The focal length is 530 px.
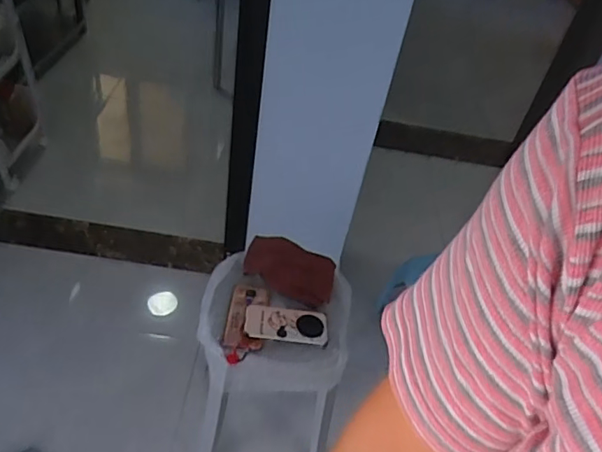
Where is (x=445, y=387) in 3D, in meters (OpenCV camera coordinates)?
(0.073, 0.081, 0.264)

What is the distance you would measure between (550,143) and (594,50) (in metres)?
2.007

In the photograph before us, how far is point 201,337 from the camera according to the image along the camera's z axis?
1050mm

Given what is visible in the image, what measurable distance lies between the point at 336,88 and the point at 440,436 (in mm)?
1033

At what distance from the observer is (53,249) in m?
1.699

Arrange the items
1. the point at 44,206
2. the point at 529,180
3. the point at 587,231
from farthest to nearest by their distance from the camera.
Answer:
the point at 44,206, the point at 529,180, the point at 587,231

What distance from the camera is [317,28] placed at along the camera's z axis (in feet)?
3.267

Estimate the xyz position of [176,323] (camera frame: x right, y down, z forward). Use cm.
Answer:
(-37.5, 29.4, 160.0)

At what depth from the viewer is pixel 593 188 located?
19.3 centimetres

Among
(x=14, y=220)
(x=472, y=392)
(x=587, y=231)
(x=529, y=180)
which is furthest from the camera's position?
(x=14, y=220)

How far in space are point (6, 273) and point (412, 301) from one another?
1607mm

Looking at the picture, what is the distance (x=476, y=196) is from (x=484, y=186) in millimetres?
96

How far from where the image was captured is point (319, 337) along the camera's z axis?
1042mm

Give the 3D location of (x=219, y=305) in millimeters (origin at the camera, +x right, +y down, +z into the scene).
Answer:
(-162, 157, 1048)

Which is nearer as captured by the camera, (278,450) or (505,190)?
(505,190)

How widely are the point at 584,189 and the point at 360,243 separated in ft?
6.387

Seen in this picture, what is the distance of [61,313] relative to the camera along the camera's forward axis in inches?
61.89

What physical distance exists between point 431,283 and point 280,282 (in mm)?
867

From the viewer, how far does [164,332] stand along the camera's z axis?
1.578m

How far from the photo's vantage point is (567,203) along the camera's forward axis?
0.199m

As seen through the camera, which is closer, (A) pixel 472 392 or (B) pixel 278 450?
(A) pixel 472 392

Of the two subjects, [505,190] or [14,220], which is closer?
[505,190]

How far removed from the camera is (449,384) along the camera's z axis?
0.263 m
